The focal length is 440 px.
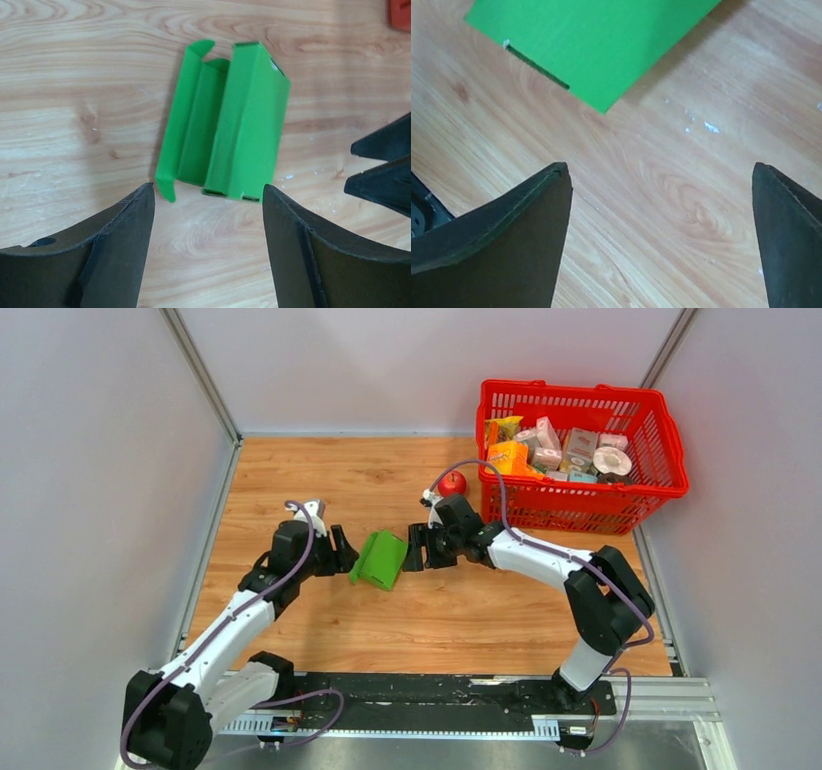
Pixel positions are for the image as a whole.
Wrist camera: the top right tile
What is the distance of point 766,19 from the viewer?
0.587 feet

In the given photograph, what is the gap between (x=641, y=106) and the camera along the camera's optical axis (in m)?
0.234

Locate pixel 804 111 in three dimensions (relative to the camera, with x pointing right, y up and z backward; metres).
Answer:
(0.082, 0.018, -0.182)

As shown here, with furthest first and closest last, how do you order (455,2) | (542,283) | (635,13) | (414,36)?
(414,36) > (455,2) > (635,13) > (542,283)

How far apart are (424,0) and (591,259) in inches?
8.61

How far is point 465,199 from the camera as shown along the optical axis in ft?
1.214

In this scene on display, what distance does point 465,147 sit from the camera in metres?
0.346

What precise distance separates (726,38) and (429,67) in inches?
9.60

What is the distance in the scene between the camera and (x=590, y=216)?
28.5cm

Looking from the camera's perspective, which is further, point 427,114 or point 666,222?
point 427,114

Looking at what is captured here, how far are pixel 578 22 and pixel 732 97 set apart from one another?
3.08 inches

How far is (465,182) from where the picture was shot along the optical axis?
360 mm

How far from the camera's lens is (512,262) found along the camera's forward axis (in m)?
0.097

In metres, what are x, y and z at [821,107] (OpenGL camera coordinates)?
(0.087, 0.020, -0.177)

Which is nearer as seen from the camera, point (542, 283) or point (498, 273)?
point (498, 273)

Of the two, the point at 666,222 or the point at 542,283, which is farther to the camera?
the point at 666,222

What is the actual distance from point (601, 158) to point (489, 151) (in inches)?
4.18

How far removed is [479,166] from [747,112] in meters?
0.220

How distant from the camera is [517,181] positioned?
0.320 meters

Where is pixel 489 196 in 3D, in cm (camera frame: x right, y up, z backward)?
(-9.5, -3.2, -34.7)

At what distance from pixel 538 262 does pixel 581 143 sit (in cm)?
15.8

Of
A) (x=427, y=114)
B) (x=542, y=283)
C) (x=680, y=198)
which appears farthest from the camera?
(x=427, y=114)

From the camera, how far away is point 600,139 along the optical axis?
260 mm
